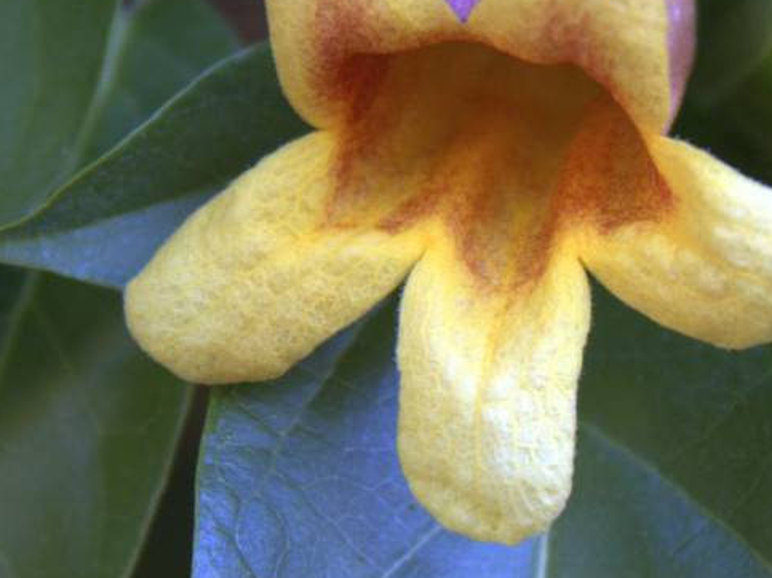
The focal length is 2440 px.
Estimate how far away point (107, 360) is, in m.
0.153
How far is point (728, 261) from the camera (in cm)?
12.8
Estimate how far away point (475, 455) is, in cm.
12.9
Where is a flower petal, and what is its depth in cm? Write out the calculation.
Position in the image: (491, 395)
Edge pixels: (488, 538), (491, 286)
Apparent size = √((491 − 488)² + (538 − 286)²) = 252 px
Real size ≈ 1.4 cm
Depth = focal length × real size ÷ apparent size = 2440 × 1.4 ÷ 252 = 13.6 cm
